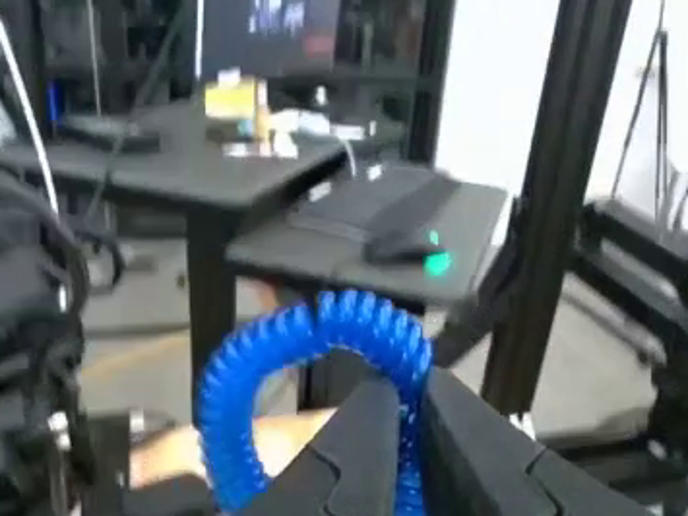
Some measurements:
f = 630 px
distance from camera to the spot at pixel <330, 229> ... 97 cm
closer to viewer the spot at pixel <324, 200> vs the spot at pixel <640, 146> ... the spot at pixel <324, 200>
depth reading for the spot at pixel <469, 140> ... 324 cm
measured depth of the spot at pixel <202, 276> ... 94 cm
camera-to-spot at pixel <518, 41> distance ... 302 cm
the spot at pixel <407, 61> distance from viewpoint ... 329 cm
